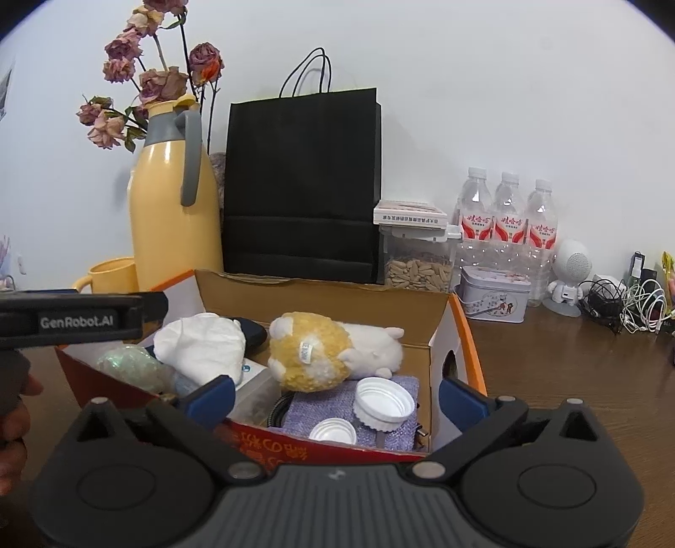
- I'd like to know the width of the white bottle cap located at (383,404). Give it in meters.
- Approximately 0.039 meters.
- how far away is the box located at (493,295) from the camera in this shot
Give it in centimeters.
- Roughly 41.9 centimeters from the viewpoint.
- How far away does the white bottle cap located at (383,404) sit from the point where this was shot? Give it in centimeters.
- Roughly 19.5 centimeters from the viewpoint.
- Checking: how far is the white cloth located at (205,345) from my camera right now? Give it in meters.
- 0.235 meters, roughly.
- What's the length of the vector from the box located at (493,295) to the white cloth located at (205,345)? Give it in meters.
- It comes to 0.383 meters.
